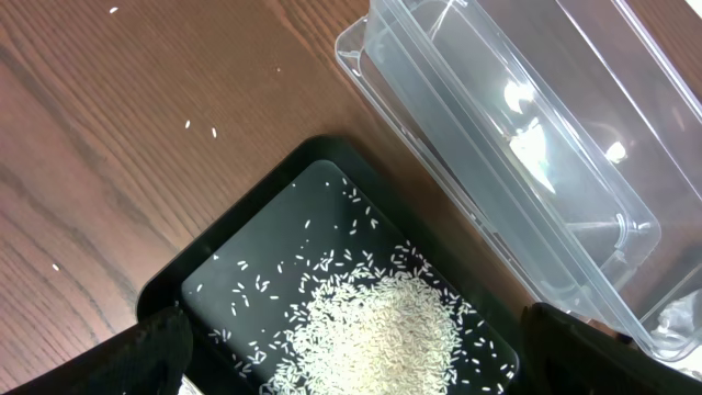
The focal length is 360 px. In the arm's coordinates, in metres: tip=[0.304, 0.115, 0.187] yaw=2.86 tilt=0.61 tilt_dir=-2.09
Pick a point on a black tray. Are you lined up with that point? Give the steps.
Black tray: at (213, 376)
Spot straight below the gripper: (312, 272)
Gap right in the picture: about -0.072 m
Gap up in the picture: about -0.077 m
Picture right, in the arm's axes = (cos(yaw), sin(yaw)) = (cos(2.86), sin(2.86)) = (-0.961, 0.278)
Picture up, in the arm's axes = (-sin(yaw), cos(yaw)) = (-0.278, -0.961)
Move = gap right * picture right + gap up * picture up = -0.072 * (-0.961, 0.278) + (-0.077) * (-0.278, -0.961) = (0.091, 0.054) m
Goal = tip + move = (0.304, 0.115) + (0.091, 0.054) = (0.395, 0.169) m
Distance to move = sqrt(0.091^2 + 0.054^2) = 0.106 m
Lined up (within 0.02 m)? 0.106 >= 0.02, so no
